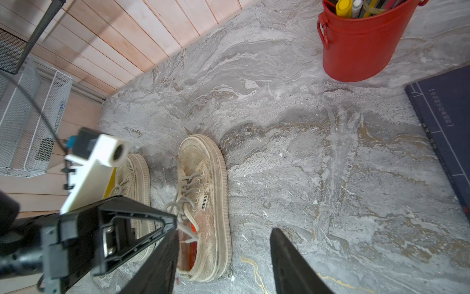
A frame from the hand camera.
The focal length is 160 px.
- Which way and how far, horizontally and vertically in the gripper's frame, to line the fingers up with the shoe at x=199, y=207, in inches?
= 1.8 to the left, then 4.9 down
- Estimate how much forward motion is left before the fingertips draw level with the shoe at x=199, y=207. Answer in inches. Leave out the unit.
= 5.6
